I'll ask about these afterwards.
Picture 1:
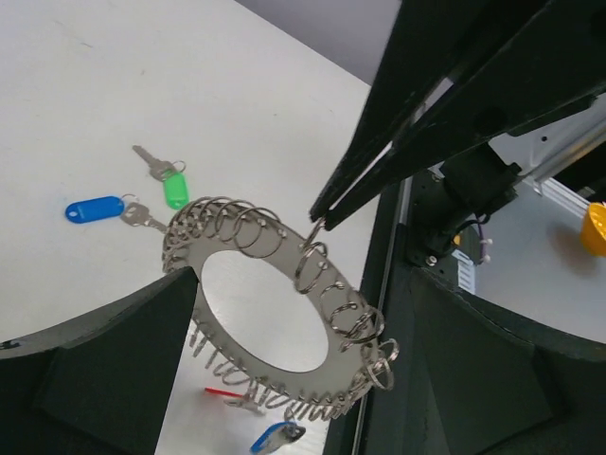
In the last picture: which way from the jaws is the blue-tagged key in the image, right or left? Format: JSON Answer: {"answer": "left"}
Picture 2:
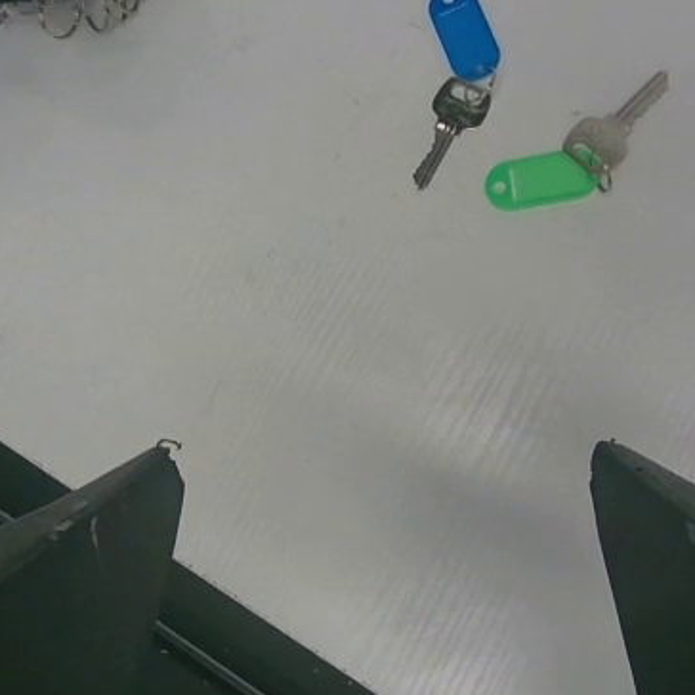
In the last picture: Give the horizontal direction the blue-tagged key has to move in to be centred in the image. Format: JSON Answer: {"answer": "left"}
